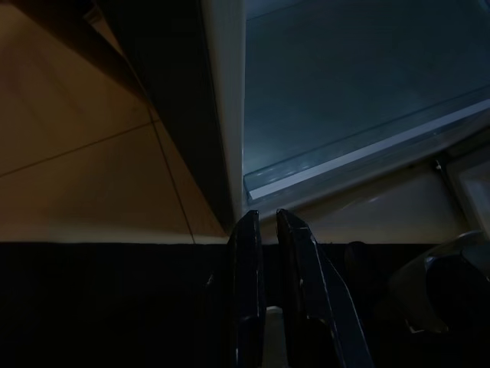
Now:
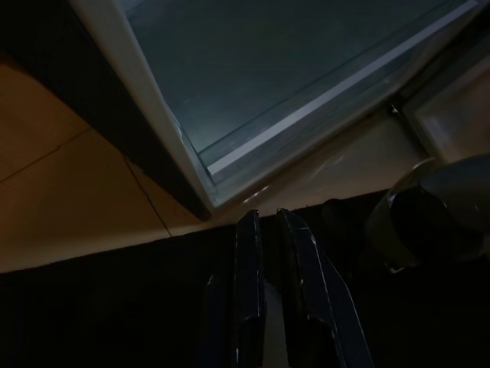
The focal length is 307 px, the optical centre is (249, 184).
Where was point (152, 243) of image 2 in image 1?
[175, 246]
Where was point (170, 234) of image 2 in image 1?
[193, 241]
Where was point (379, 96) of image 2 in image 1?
[426, 151]
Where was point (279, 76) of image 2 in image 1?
[333, 118]
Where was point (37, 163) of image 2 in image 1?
[87, 147]
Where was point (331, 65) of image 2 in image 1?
[386, 117]
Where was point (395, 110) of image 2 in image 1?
[439, 167]
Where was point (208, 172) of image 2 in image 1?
[249, 196]
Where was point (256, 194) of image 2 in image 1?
hidden
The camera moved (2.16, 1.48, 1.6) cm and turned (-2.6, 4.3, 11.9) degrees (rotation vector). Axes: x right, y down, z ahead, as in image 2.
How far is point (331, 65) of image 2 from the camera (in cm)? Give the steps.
Same point in image 1: (386, 117)
Lens distortion: small
With the camera's turn undone = (386, 117) rotated by (2.6, -4.3, -11.9) degrees = (343, 80)
Disparity in y = 80 - 65 = 15 px
Pixels from centre = 80 - 184 = -104 px
Depth = (focal length * move down - pixels from centre * move ahead) / disparity = (307 * 1.48 - (-104) * 1.6) / 15 = (454.36 - (-166.4)) / 15 = 620.76 / 15 = 41.4 cm
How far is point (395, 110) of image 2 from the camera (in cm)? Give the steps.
Same point in image 1: (439, 167)
Lens distortion: small
With the camera's turn undone = (439, 167) rotated by (2.6, -4.3, -11.9) degrees = (401, 119)
Disparity in y = 119 - 110 = 9 px, too small to triangulate
Depth ≈ 67.9 cm
